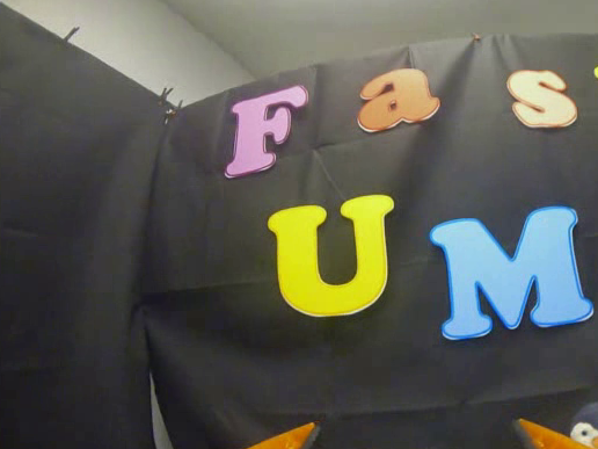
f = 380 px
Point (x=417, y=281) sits 84.3 centimetres from the camera.
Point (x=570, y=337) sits 64.0 centimetres from the camera.
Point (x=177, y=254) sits 114.3 centimetres from the camera.
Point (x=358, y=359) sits 84.3 centimetres from the camera.
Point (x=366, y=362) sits 83.3 centimetres from the camera.
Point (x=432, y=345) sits 78.3 centimetres from the camera.
